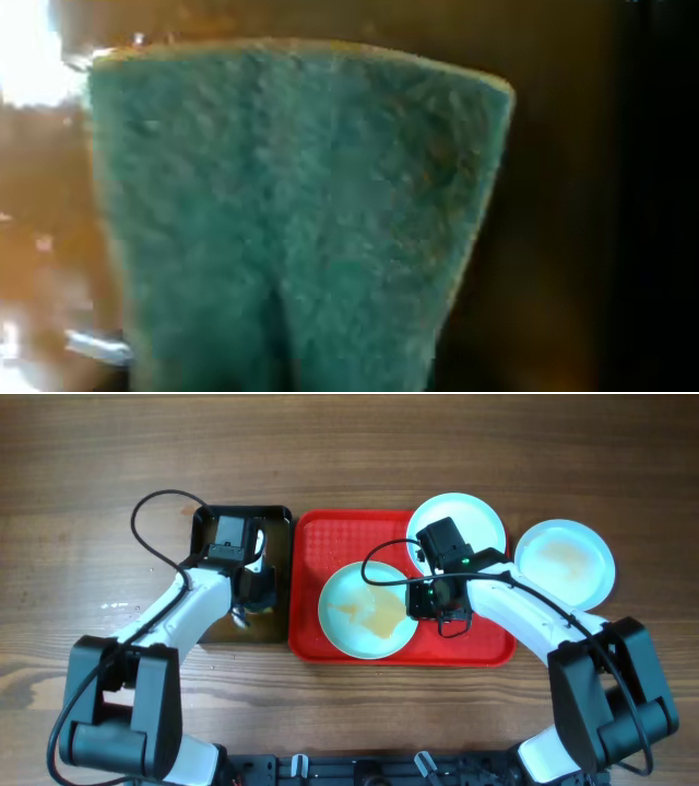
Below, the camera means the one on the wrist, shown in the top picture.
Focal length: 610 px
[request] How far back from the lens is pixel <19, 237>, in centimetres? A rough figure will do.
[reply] around 9 cm
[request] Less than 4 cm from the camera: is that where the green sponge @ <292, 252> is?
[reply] no
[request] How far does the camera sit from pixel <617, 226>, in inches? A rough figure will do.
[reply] around 4 in
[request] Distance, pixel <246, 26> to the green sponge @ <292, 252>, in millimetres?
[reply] around 35 mm
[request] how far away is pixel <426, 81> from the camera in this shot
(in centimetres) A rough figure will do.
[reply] around 8 cm
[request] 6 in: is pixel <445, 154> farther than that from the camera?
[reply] no
